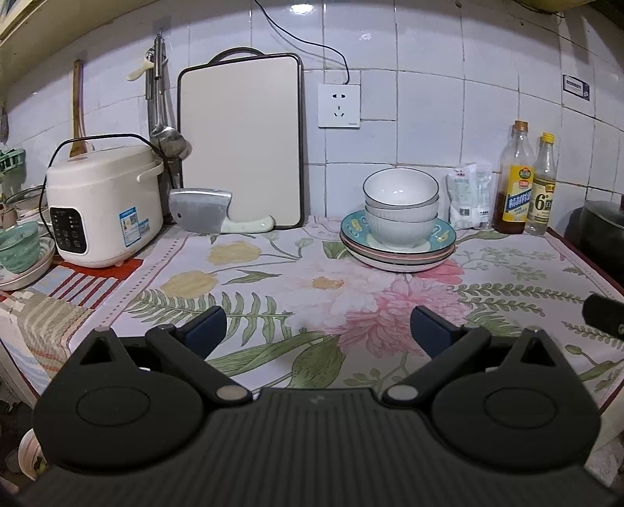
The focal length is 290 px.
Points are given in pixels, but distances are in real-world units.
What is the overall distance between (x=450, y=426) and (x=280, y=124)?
0.57 m

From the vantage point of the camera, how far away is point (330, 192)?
63.3 cm

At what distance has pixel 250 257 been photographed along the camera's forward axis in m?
0.50

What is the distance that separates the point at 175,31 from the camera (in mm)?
483

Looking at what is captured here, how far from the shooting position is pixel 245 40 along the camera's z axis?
496 mm

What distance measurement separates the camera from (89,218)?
0.39m

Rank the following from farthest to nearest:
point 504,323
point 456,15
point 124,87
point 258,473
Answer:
point 124,87, point 456,15, point 504,323, point 258,473

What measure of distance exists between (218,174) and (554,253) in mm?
756

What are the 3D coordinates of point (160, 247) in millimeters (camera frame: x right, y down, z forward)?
(-307, 12, 524)

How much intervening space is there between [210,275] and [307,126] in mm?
356

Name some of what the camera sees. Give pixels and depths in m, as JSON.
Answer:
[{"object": "cleaver", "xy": [211, 215], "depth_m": 0.595}, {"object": "white bag", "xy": [470, 199], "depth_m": 0.560}, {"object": "cutting board", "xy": [242, 144], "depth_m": 0.561}, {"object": "rice cooker", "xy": [103, 207], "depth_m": 0.406}]

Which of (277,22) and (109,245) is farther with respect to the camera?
(277,22)

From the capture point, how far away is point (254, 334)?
326 millimetres

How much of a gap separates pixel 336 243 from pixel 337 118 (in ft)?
0.84

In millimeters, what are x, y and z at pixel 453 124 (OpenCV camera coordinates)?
(302, -253, 541)

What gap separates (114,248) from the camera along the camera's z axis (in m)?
0.44

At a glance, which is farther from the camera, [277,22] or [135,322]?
[277,22]

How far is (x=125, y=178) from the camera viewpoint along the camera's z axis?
1.438ft
